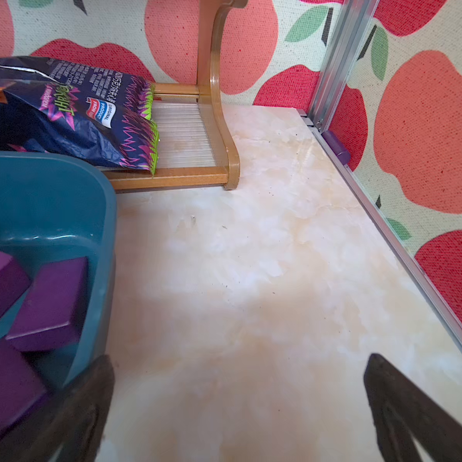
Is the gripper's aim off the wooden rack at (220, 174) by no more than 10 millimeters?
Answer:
Nope.
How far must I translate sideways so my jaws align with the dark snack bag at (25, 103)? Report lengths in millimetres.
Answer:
143 millimeters left.
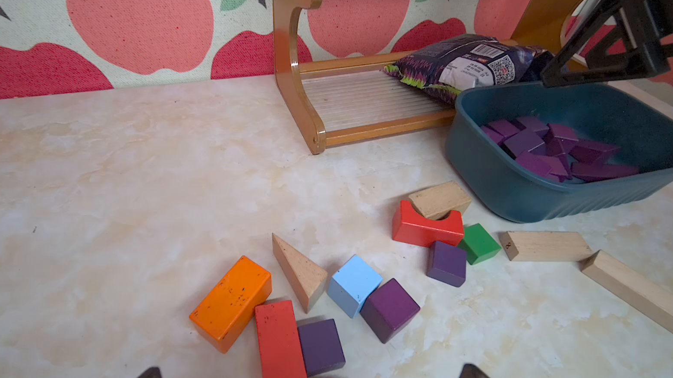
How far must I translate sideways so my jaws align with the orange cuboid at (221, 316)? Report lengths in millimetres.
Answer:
60 millimeters left.
